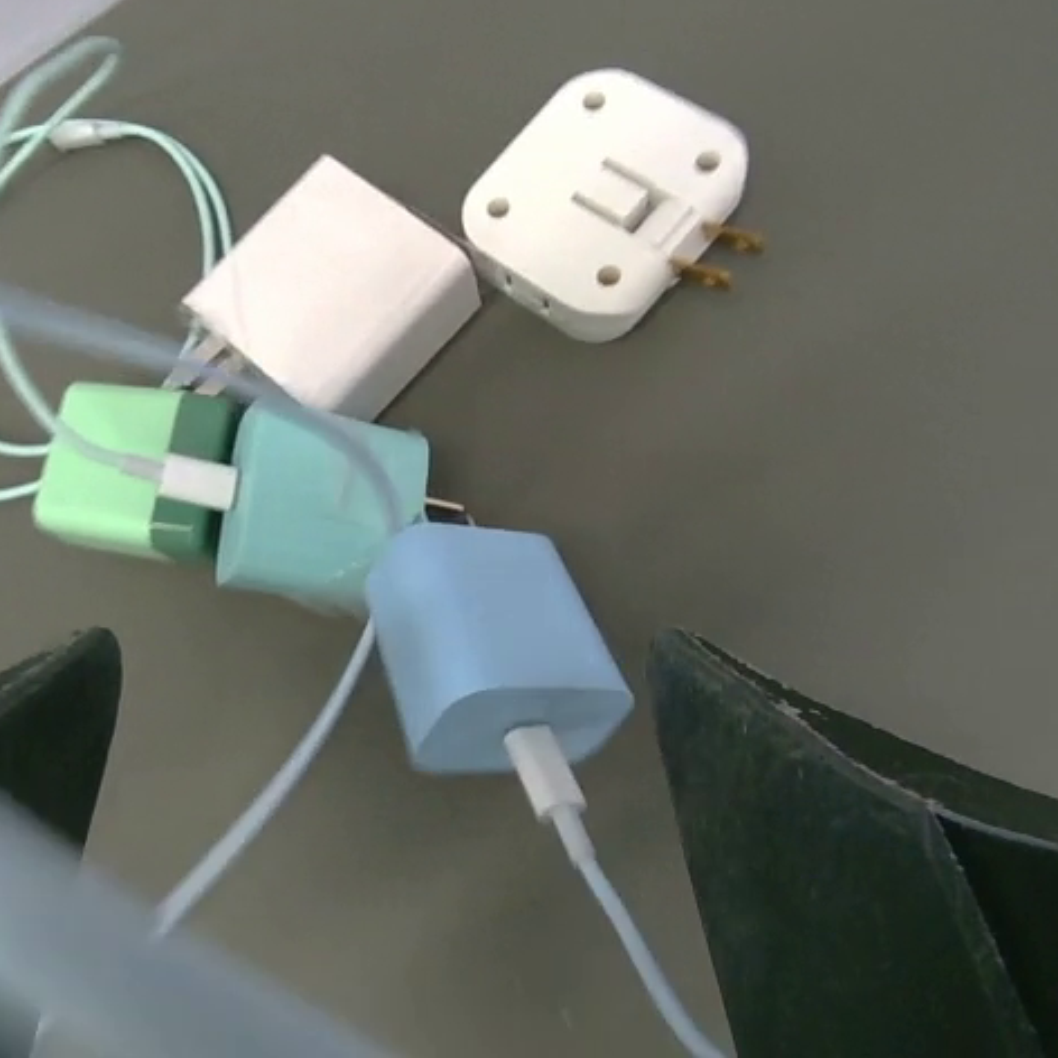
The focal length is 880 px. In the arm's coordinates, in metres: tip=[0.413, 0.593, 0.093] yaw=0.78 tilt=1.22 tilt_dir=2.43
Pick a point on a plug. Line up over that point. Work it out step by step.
Plug: at (601, 205)
Spot straight below the gripper: (393, 655)
Gap right in the picture ~ 0.045 m
Gap up in the picture ~ 0.121 m
Picture right, in the arm's axes = (cos(yaw), sin(yaw)) = (cos(0.78), sin(0.78)) = (0.711, 0.703)
Picture up, in the arm's axes = (-sin(yaw), cos(yaw)) = (-0.703, 0.711)
Move = gap right * picture right + gap up * picture up = 0.045 * (0.711, 0.703) + 0.121 * (-0.703, 0.711) = (-0.053, 0.118) m
Goal = tip + move = (0.413, 0.593) + (-0.053, 0.118) = (0.360, 0.711) m
Length of the move = sqrt((-0.053)**2 + 0.118**2) = 0.129 m
Lined up to begin with (within 0.02 m)? 0.129 >= 0.02, so no
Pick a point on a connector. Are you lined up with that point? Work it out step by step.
Connector: at (344, 294)
Spot straight below the gripper: (393, 655)
Gap right in the picture ~ -0.019 m
Gap up in the picture ~ 0.096 m
Picture right, in the arm's axes = (cos(yaw), sin(yaw)) = (cos(0.78), sin(0.78)) = (0.711, 0.703)
Picture up, in the arm's axes = (-sin(yaw), cos(yaw)) = (-0.703, 0.711)
Move = gap right * picture right + gap up * picture up = -0.019 * (0.711, 0.703) + 0.096 * (-0.703, 0.711) = (-0.081, 0.055) m
Goal = tip + move = (0.413, 0.593) + (-0.081, 0.055) = (0.332, 0.648) m
Length of the move = sqrt((-0.081)**2 + 0.055**2) = 0.098 m
Lined up (within 0.02 m)? 0.098 >= 0.02, so no
